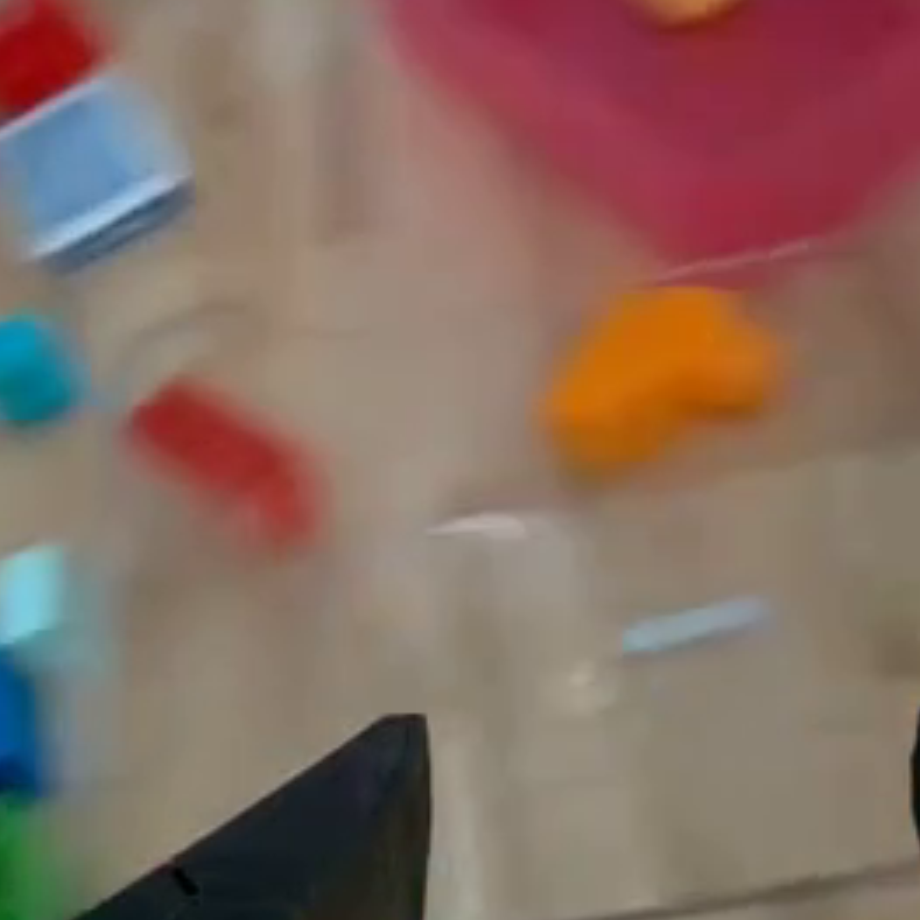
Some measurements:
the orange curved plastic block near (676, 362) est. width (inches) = 1.9
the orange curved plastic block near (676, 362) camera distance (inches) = 14.2
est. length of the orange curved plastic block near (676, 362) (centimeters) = 7.3
